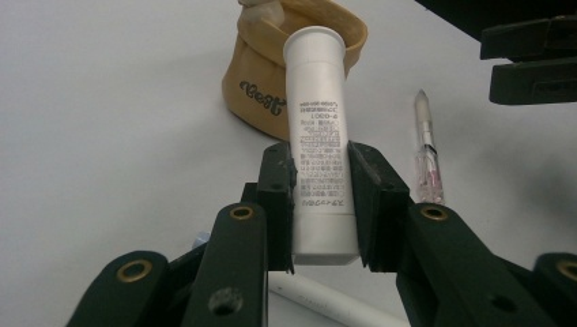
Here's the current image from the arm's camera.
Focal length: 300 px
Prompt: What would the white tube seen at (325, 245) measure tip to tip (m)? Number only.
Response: 0.080

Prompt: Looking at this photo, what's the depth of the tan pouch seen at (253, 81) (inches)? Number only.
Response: 7.2

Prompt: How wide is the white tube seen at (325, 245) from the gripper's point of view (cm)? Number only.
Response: 1.7

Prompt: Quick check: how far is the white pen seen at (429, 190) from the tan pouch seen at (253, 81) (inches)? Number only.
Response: 5.7

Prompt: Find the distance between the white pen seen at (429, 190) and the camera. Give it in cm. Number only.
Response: 21.4

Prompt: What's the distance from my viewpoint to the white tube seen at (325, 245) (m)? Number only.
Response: 0.082

